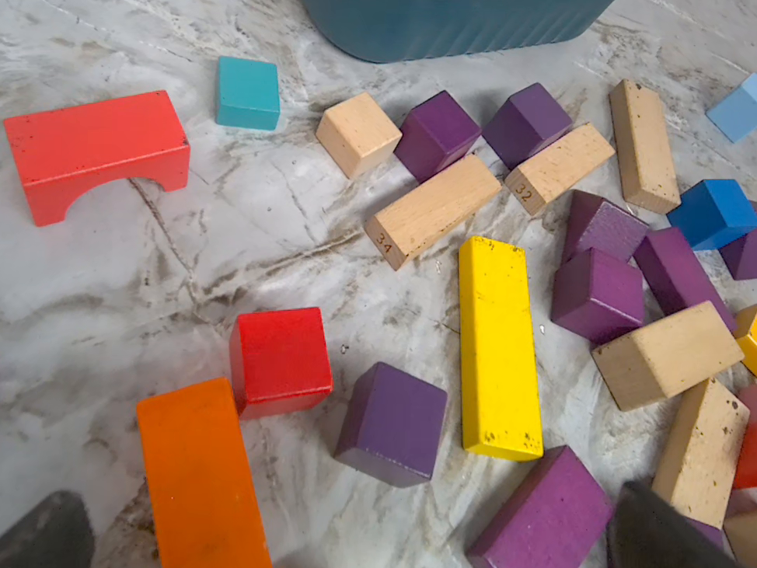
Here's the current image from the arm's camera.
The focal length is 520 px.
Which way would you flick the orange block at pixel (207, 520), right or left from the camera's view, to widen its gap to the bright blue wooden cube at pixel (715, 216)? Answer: Left
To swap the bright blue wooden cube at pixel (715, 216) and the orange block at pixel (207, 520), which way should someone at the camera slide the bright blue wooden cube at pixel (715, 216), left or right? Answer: Left
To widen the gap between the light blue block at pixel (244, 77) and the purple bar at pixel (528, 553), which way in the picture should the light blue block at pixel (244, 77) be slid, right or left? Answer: Left
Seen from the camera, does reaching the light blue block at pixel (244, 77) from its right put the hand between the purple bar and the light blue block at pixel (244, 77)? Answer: Yes
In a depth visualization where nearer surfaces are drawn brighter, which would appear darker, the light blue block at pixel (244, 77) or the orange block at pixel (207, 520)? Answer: The light blue block
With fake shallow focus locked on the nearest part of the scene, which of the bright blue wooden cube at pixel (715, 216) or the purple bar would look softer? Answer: The bright blue wooden cube
